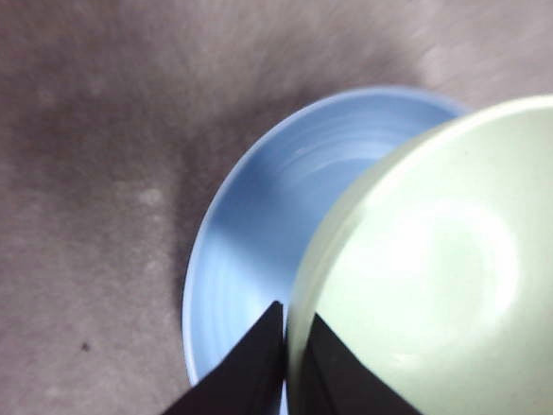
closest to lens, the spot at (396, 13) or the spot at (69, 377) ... The spot at (69, 377).
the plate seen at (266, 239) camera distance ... 8.1 inches.
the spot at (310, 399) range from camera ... 3.7 inches.
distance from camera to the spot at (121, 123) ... 7.7 inches.
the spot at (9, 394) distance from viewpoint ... 7.1 inches.
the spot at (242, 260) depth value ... 7.9 inches.
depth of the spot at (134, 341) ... 7.6 inches.
